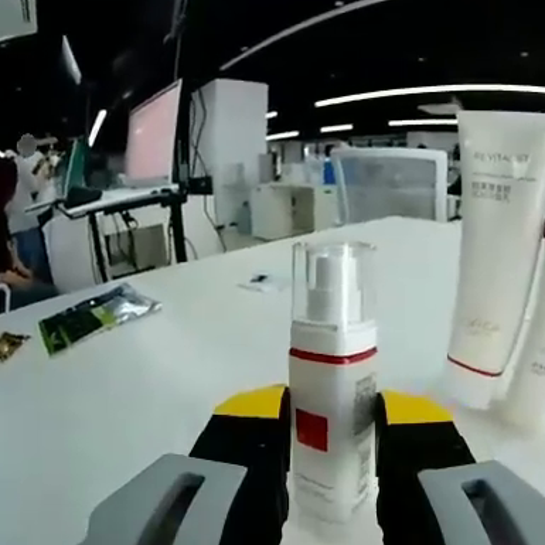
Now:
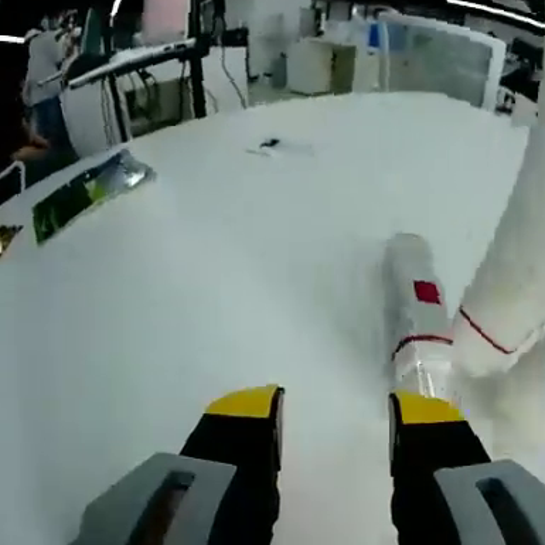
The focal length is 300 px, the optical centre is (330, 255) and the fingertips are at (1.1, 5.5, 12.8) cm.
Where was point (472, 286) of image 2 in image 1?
[452, 338]
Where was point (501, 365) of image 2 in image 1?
[497, 389]
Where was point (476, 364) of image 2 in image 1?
[478, 399]
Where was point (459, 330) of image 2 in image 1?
[453, 375]
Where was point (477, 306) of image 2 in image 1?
[459, 348]
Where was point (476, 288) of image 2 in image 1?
[454, 336]
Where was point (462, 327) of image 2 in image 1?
[454, 372]
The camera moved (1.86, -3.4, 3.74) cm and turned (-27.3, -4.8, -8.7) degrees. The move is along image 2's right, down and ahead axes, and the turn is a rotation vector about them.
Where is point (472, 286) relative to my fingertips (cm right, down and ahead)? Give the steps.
In image 1: (452, 338)
Lens distortion: too large to triangulate
Depth by eye: about 13.9 cm
Right of the camera: about 7.1 cm
Down from the camera: about 1.6 cm
From the fingertips = (right, down, depth) - fingertips = (7.1, 1.6, 13.9) - (1.1, 5.5, 12.8) = (6.0, -3.9, 1.1) cm
Between the fingers? no
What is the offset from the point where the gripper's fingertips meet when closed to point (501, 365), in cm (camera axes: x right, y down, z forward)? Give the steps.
In image 1: (497, 389)
Lens distortion: too large to triangulate
Depth by eye: about 13.7 cm
Right of the camera: about 9.4 cm
Down from the camera: about 6.1 cm
From the fingertips = (right, down, depth) - fingertips = (9.4, 6.1, 13.7) - (1.1, 5.5, 12.8) = (8.3, 0.6, 0.9) cm
Between the fingers? no
